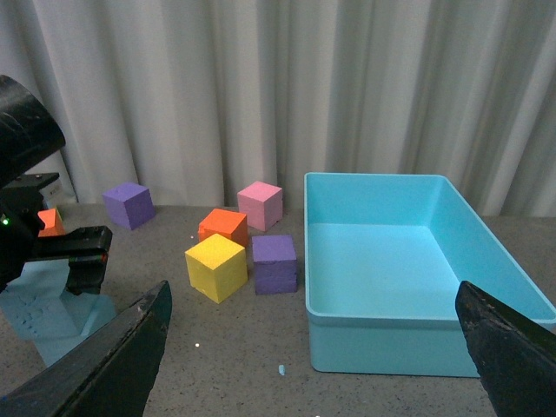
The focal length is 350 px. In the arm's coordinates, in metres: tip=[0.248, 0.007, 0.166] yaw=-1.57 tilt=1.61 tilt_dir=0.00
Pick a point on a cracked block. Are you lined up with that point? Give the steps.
Cracked block: pixel (217, 261)
Going straight down, the gripper lands: below the picture
Error right in the picture ≈ -0.094 m
Error up in the picture ≈ 0.292 m
Picture right, in the arm's axes = (cos(yaw), sin(yaw)) = (cos(-1.57), sin(-1.57)) = (0.001, -1.000)
Picture up, in the arm's axes = (-sin(yaw), cos(yaw)) = (1.000, 0.001)
Move = error right · picture right + error up · picture up = -0.094 · (0.001, -1.000) + 0.292 · (1.000, 0.001) = (0.292, 0.094) m
Goal = tip + move = (0.248, 0.007) + (0.292, 0.094) = (0.540, 0.101) m
Length of the move = √(0.292² + 0.094²) = 0.307 m
Lined up (within 0.02 m)? 0.307 ≥ 0.02, so no
